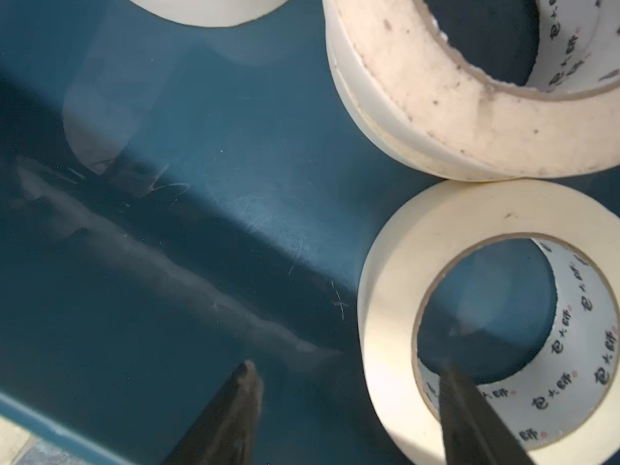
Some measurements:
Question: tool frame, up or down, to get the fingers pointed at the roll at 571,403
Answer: Down.

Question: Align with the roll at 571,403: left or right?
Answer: Right.

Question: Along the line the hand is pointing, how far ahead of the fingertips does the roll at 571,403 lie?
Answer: Roughly 3 cm.

